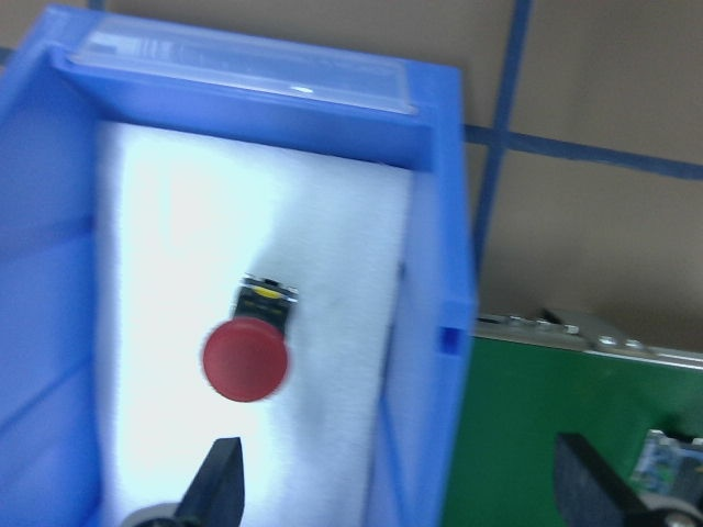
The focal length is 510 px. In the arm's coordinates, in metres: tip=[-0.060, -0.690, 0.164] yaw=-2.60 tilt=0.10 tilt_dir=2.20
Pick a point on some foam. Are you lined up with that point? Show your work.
Foam: pixel (199, 211)
Spot straight below the gripper: (375, 324)
Offset right in the image ≈ -0.091 m
Offset up in the image ≈ 0.063 m
Image right, in the arm's axes = (cos(yaw), sin(yaw)) = (cos(-2.60), sin(-2.60)) = (-0.857, -0.516)
Image up, in the arm's axes = (-sin(yaw), cos(yaw)) = (0.516, -0.857)
Move = offset right × image right + offset up × image up = -0.091 × (-0.857, -0.516) + 0.063 × (0.516, -0.857) = (0.110, -0.007) m
New position = tip + move = (-0.060, -0.690) + (0.110, -0.007) = (0.050, -0.697) m
Length of the move = √(0.110² + (-0.007)²) = 0.110 m
Lined up (within 0.02 m)? 0.110 ≥ 0.02, so no
